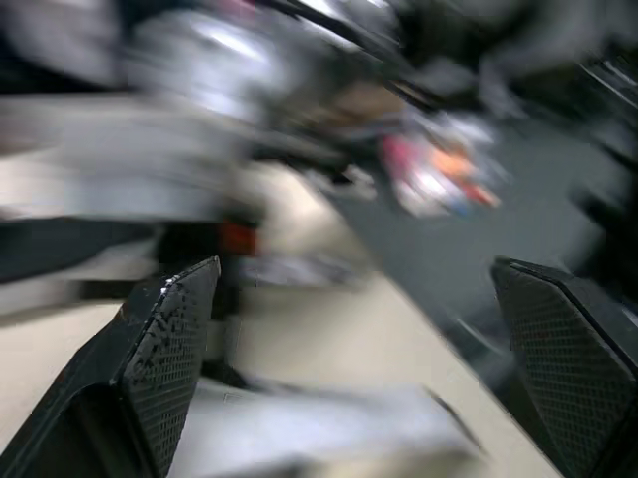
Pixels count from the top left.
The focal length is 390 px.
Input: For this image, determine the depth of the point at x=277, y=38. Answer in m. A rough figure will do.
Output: About 0.18 m.
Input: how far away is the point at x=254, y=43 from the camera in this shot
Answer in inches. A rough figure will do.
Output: About 7 in.
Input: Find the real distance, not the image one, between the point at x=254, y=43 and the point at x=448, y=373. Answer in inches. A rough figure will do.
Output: About 8 in.
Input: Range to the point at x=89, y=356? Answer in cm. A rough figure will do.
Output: About 6 cm.
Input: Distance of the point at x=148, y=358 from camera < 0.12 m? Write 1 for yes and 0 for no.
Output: 1
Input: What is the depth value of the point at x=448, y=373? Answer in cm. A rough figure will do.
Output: About 22 cm.
